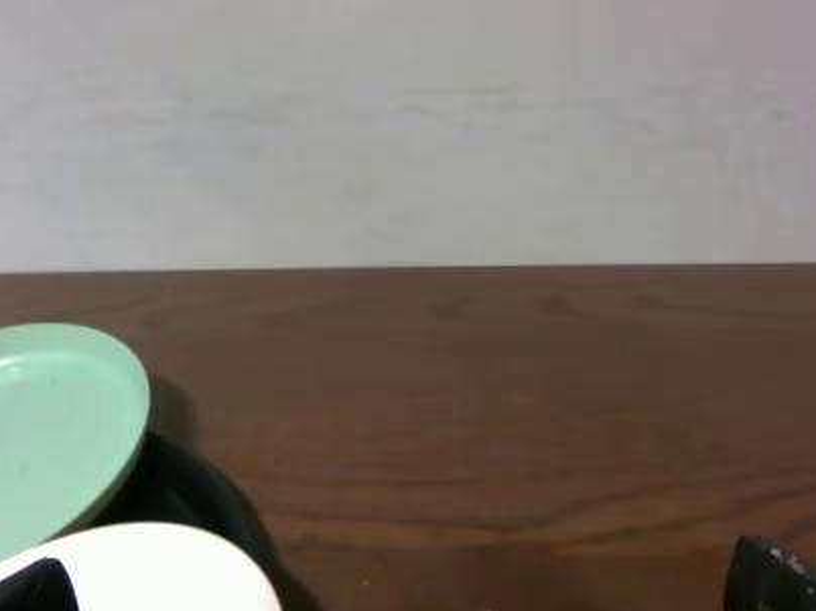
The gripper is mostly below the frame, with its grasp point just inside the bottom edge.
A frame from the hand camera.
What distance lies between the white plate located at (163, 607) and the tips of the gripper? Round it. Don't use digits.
twenty centimetres
